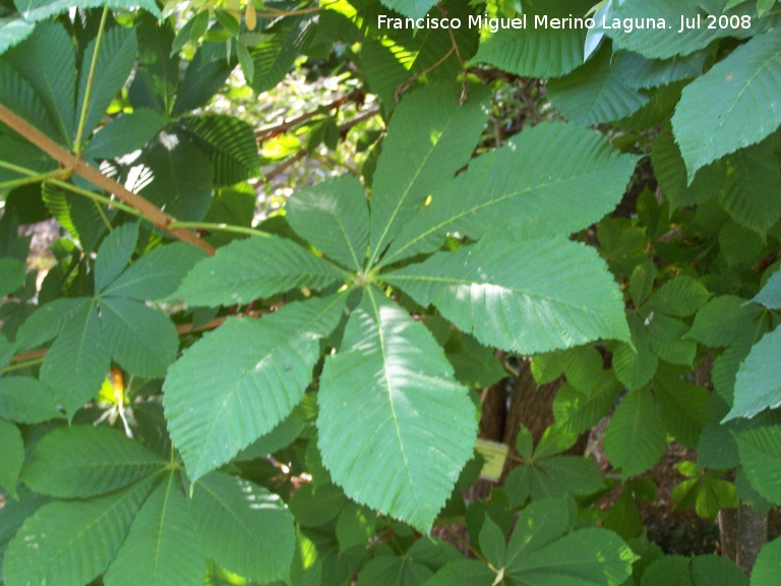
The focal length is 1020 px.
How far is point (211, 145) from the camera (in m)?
0.858
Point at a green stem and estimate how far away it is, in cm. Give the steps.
Position in the image: (89, 83)
Endpoints: (75, 155), (106, 6)
Span in pixels = √((106 − 75)² + (155 − 6)²) = 152 px
Physical span ≈ 10.3 cm
Distance = focal length × physical span / span in pixels = 1020 × 10.3 / 152 = 69.1 cm
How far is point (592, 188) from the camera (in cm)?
57.4
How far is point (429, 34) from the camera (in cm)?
70.4
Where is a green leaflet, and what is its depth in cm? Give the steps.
Position in the image: (525, 193)
Endpoints: (382, 260), (633, 157)
Span in pixels = √((633 − 382)² + (260 − 157)²) = 271 px
Physical span ≈ 15.5 cm
Distance = focal length × physical span / span in pixels = 1020 × 15.5 / 271 = 58.3 cm
